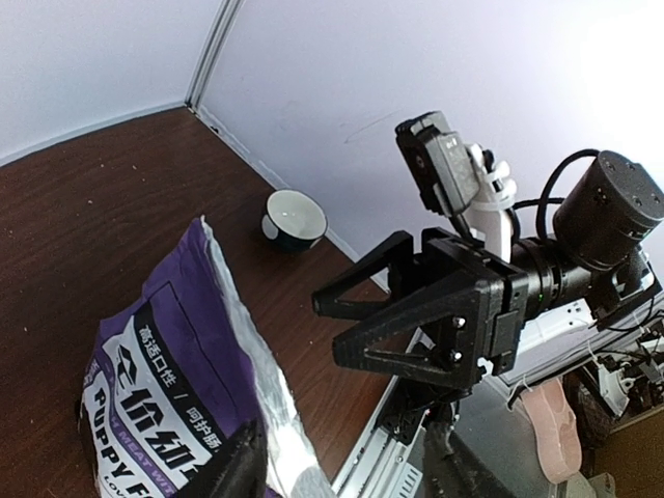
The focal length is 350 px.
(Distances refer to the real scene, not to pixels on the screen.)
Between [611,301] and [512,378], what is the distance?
1.848 feet

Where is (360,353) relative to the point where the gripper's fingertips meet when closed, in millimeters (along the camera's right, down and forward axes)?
(9, -6, 77)

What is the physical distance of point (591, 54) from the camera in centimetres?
37.5

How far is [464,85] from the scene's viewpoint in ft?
1.634

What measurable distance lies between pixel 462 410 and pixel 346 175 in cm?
50.5

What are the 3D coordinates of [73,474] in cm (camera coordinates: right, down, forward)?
(-28.6, 23.0, 24.8)

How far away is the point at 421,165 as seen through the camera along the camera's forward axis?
182 millimetres

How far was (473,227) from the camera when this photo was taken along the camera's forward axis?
19.7cm

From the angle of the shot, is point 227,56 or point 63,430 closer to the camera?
point 63,430

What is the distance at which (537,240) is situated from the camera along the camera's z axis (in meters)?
0.224

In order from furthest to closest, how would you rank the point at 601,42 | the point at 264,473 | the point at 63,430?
1. the point at 601,42
2. the point at 63,430
3. the point at 264,473

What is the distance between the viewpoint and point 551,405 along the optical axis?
669mm

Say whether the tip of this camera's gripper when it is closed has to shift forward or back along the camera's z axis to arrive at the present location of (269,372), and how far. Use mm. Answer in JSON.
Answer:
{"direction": "forward", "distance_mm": 48}

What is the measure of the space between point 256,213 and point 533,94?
51.8 cm

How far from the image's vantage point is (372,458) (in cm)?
45.2

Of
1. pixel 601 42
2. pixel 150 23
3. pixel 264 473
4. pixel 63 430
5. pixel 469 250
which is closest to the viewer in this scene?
pixel 264 473

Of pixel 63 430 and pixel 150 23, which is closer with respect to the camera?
pixel 63 430

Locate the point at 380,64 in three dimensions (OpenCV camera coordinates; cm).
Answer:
(6.8, -33.8, 54.1)

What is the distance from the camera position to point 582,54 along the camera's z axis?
0.383 metres

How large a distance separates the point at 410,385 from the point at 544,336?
0.750ft

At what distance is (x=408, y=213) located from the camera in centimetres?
65.2

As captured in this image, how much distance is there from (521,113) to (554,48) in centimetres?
12.5

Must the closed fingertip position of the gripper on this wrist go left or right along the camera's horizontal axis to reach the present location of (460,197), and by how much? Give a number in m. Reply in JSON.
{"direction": "right", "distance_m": 0.062}

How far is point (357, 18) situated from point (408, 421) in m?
0.685

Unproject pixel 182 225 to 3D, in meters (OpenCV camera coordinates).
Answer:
(-0.254, -0.054, 0.519)

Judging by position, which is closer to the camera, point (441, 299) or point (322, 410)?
point (441, 299)

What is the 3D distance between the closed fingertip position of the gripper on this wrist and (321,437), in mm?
394
